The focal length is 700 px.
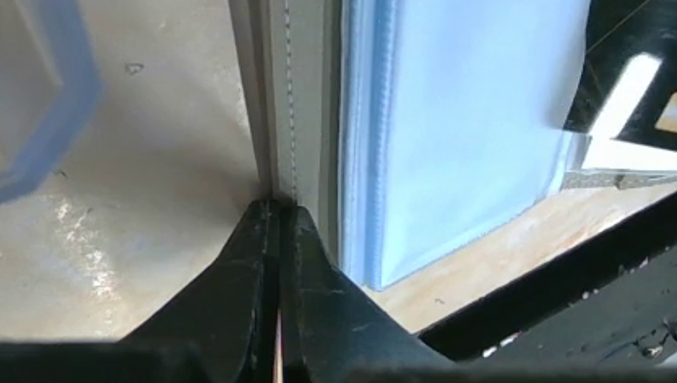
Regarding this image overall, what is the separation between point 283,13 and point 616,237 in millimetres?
205

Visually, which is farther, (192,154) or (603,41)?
(603,41)

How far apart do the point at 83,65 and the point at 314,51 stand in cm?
4.0

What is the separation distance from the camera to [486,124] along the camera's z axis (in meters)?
0.155

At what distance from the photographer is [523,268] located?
23.8 cm

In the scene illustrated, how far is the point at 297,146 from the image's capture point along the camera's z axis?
0.449 ft

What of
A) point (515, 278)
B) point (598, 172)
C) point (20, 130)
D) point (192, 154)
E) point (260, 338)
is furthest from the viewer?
point (515, 278)

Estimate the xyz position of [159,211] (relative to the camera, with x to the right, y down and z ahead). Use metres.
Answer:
(-0.035, 0.004, 0.135)

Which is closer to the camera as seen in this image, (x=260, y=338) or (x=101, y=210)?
(x=260, y=338)

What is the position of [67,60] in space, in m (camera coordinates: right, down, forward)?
(-0.042, -0.020, 0.103)

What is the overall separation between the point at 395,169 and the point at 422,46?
0.098 ft

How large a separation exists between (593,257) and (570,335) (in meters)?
0.040

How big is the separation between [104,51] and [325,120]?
0.149ft

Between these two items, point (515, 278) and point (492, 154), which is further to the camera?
point (515, 278)

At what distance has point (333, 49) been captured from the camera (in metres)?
0.123

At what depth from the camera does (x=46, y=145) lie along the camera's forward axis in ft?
0.364

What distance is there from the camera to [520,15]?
0.449ft

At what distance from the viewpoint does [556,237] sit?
23.6 centimetres

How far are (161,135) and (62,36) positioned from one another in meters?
0.028

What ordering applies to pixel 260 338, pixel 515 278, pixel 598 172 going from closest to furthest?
1. pixel 260 338
2. pixel 598 172
3. pixel 515 278

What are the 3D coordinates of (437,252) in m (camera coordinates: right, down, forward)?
(0.024, 0.015, 0.180)

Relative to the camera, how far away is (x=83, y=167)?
11.8 cm

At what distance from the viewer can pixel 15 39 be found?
0.316 feet
